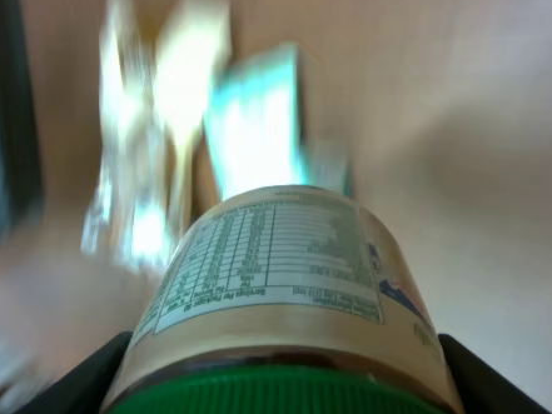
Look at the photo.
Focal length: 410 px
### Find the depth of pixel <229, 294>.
Roughly 7.5 centimetres.

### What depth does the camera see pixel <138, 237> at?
Depth: 36.4 centimetres.

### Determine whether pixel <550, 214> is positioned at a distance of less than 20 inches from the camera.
Yes.

